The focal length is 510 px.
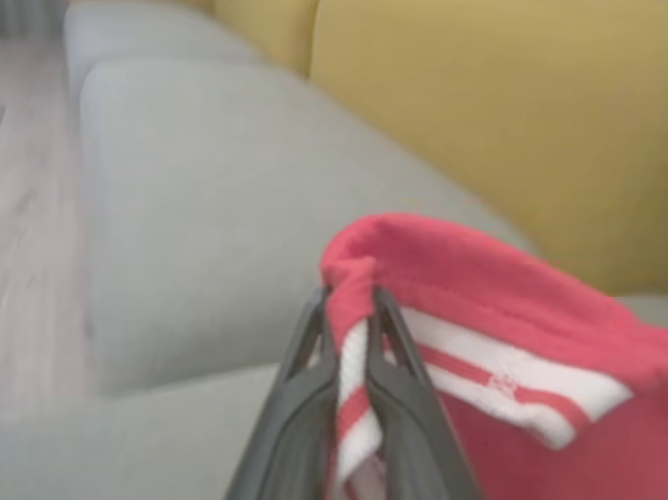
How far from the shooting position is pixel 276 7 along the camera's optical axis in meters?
1.664

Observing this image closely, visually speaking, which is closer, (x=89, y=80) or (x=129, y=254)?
(x=129, y=254)

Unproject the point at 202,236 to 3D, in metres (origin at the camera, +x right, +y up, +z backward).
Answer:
(-0.149, 0.015, -0.582)

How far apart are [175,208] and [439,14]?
25.14 inches

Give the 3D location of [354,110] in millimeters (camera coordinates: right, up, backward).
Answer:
(52, 346, -1263)

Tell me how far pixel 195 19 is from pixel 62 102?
617 millimetres

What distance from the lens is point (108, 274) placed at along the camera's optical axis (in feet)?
1.858

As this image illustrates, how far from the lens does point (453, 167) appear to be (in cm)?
92.2

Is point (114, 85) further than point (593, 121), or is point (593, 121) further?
point (114, 85)

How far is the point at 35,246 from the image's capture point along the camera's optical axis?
3.740ft

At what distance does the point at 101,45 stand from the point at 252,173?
1013 mm

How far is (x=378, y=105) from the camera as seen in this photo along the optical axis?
1157 mm

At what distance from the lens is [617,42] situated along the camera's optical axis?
64.2cm

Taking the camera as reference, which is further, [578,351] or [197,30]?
[197,30]

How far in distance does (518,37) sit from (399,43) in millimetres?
342

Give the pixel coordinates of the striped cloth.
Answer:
(566,445)

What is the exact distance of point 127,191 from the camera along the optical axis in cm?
69.0

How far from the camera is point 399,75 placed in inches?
42.18
